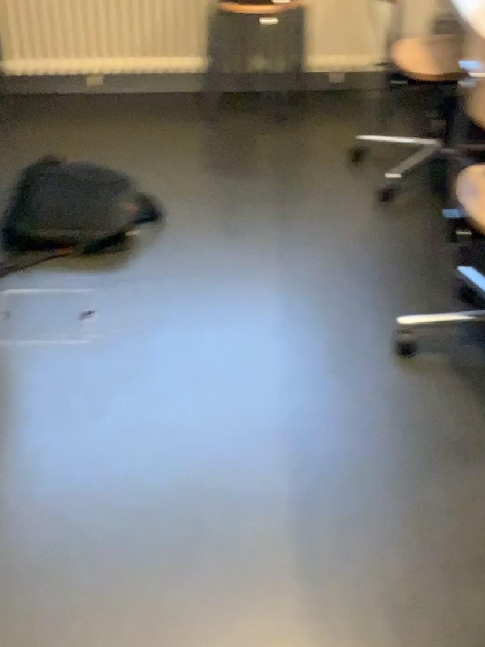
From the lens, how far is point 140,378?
91.9 inches

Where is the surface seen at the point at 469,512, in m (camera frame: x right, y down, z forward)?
(0.47, 0.40, 1.94)

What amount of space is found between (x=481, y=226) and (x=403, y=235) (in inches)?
28.7

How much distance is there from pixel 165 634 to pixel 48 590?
25 cm

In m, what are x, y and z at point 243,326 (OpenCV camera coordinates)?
(0.00, 0.01, 2.55)

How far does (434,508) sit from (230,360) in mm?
693

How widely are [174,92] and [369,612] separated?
9.26 feet

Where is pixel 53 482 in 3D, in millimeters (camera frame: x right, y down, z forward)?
(-416, 348, 2002)

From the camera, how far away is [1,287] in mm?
2709

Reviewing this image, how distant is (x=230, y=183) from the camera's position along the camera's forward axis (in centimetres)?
332

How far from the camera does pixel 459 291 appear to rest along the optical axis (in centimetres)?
271

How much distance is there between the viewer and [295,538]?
187 cm

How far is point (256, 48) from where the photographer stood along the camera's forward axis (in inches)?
155

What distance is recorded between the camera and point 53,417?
219 centimetres

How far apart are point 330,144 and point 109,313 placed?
1.41 metres

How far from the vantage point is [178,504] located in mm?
1956

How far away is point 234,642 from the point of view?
5.41 ft

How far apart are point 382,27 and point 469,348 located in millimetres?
1945
